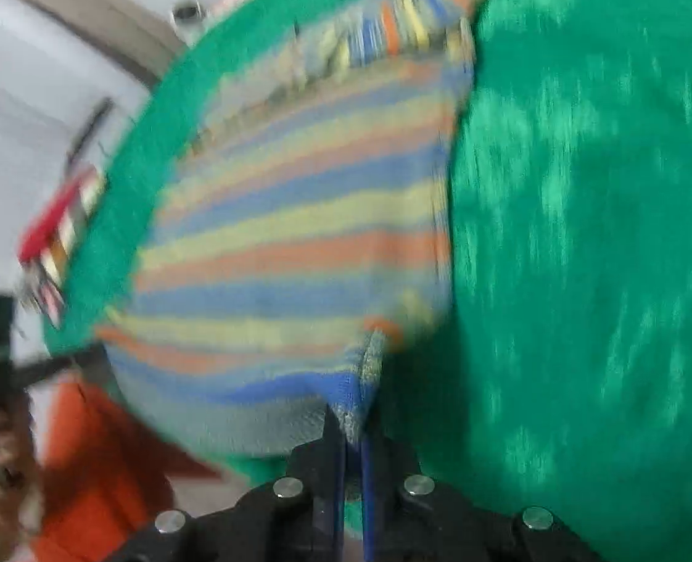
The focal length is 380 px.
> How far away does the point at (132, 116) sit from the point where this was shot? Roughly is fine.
Around 209 cm.
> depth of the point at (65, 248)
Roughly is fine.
Around 74 cm.
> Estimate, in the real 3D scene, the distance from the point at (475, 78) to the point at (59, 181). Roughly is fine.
Around 286 cm.
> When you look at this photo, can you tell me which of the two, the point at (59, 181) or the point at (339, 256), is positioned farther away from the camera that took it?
The point at (59, 181).
